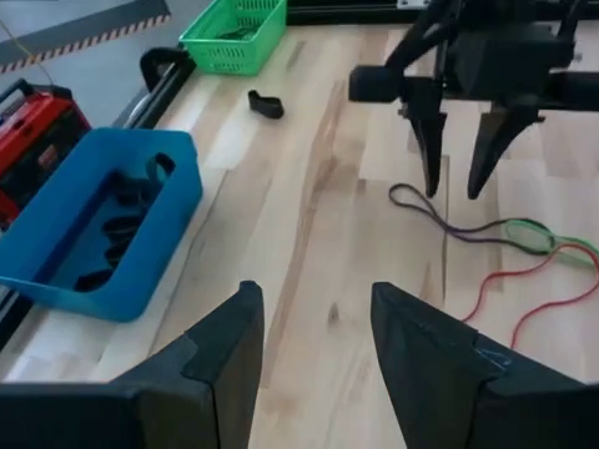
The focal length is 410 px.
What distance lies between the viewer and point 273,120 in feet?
1.618

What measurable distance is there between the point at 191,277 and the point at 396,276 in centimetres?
18.0

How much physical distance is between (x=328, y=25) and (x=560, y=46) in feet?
1.468

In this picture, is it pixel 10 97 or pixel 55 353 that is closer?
pixel 55 353

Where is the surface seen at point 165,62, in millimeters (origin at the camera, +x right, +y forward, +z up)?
(-194, 574, 233)

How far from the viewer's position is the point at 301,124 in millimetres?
481

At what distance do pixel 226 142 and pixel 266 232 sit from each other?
150 millimetres

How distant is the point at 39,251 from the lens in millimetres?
365

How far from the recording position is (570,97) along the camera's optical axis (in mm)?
289

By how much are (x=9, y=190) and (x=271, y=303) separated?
1470 millimetres

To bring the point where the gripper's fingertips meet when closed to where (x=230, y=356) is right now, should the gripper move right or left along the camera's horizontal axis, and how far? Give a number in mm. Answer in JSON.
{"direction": "left", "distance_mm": 17}

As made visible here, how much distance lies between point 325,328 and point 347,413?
65mm

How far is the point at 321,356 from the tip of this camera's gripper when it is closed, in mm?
211

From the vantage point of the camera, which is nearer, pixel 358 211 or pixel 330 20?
pixel 358 211

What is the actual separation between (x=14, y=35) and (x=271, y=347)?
143.22 inches

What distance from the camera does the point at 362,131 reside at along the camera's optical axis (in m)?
0.460

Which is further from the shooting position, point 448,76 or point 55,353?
point 55,353

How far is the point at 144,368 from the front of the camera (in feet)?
0.201

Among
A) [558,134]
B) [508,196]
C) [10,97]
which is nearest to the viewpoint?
[508,196]

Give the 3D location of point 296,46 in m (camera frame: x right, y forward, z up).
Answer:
(-0.005, 0.594, 0.261)

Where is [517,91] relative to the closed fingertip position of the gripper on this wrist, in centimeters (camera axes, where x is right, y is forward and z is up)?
(12.9, 14.5, 10.2)

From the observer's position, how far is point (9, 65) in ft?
8.536

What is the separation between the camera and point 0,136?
1.374 m

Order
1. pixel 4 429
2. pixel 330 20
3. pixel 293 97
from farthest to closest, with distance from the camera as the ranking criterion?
pixel 330 20
pixel 293 97
pixel 4 429

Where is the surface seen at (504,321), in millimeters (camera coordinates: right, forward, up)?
(153, 307, -72)

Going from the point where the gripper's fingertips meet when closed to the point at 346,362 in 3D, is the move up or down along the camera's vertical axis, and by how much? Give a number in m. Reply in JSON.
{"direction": "down", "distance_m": 0.082}

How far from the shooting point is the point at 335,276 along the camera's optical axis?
0.348 meters
